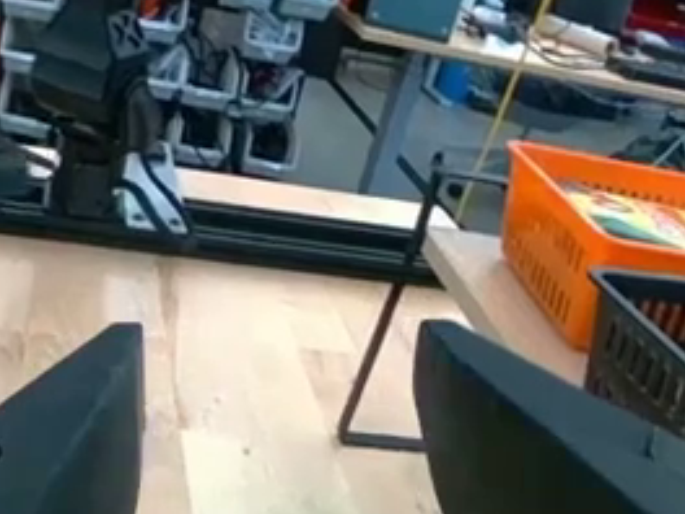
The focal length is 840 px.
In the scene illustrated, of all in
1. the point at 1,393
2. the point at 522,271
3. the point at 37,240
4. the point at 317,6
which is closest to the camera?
the point at 522,271

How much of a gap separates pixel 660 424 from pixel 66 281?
1.375ft

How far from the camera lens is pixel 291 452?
0.498 m

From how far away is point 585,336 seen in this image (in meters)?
0.375

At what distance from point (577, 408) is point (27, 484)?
0.166 ft

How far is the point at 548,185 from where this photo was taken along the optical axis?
0.395 metres

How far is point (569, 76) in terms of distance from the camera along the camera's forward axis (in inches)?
92.13

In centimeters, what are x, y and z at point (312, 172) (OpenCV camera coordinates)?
(-12.3, -31.6, 316.2)

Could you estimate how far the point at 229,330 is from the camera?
0.591 meters

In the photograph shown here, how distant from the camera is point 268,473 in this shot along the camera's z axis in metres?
0.476

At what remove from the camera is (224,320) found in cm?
60.2

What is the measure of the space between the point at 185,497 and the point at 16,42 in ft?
6.323

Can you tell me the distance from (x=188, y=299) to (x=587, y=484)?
557mm

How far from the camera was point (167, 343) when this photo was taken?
1.820 ft

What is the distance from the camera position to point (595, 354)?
32.3cm

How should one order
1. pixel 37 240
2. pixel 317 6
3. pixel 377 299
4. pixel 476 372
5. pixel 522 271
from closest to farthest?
pixel 476 372 < pixel 522 271 < pixel 37 240 < pixel 377 299 < pixel 317 6

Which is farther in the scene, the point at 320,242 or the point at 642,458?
the point at 320,242

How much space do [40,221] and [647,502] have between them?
0.615 meters

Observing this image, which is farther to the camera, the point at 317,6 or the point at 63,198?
the point at 317,6

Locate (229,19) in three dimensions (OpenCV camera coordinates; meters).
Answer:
(-0.307, -0.640, 2.221)

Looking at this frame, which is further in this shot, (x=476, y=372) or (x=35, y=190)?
(x=35, y=190)

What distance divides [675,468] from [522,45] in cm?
247.1

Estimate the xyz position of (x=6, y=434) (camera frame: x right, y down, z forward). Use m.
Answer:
(-0.029, 0.015, 0.070)
